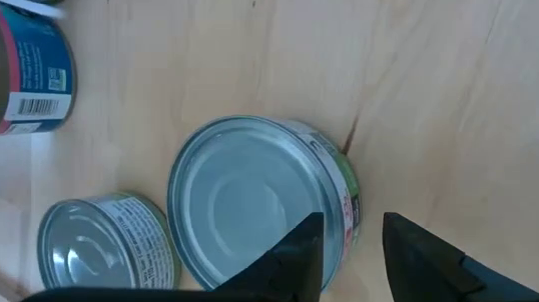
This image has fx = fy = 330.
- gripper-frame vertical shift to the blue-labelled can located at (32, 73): up: 2 in
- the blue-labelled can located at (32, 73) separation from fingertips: 8 in
